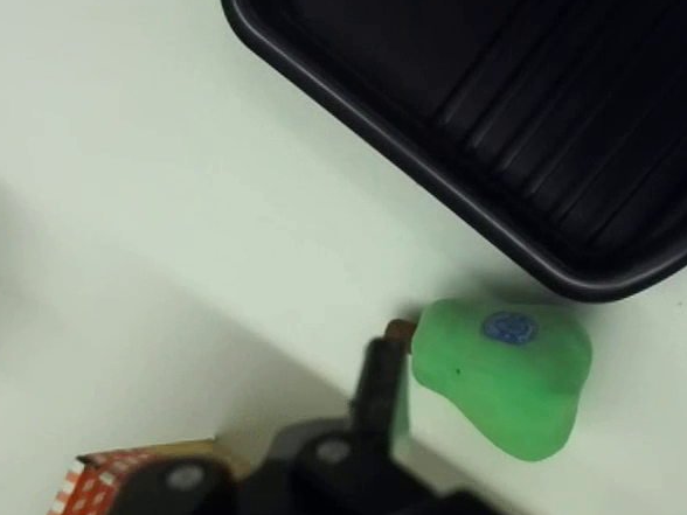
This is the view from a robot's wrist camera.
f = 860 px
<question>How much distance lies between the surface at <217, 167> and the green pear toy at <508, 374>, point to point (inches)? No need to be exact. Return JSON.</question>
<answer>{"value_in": 7}</answer>
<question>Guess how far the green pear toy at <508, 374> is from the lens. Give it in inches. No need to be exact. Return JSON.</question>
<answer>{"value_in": 14}</answer>
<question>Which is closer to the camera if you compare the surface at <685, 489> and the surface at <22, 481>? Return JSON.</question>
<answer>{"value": "surface at <685, 489>"}</answer>
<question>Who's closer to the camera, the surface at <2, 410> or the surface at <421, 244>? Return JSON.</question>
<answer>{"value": "surface at <421, 244>"}</answer>
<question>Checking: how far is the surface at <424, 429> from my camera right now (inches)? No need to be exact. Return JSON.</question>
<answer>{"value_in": 17}</answer>
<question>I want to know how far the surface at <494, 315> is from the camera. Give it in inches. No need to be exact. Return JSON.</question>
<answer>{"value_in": 15}</answer>
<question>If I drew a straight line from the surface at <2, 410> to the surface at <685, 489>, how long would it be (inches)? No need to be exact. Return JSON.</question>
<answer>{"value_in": 15}</answer>
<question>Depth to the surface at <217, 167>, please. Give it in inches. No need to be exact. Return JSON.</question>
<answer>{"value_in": 17}</answer>
